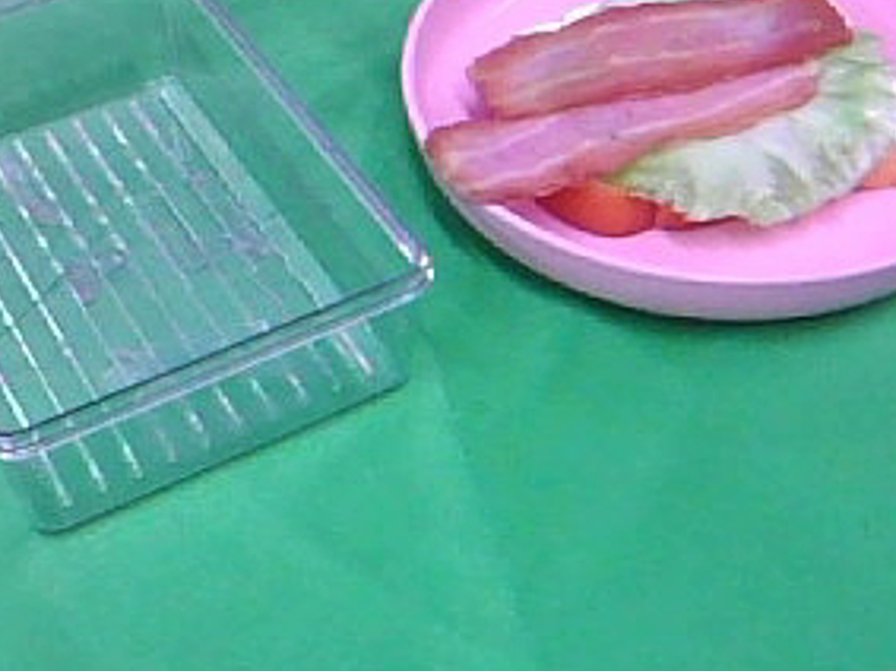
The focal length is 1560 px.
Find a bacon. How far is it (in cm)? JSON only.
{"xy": [675, 42], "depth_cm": 52.7}
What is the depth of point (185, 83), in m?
0.563
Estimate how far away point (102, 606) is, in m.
0.423
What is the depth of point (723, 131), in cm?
50.5
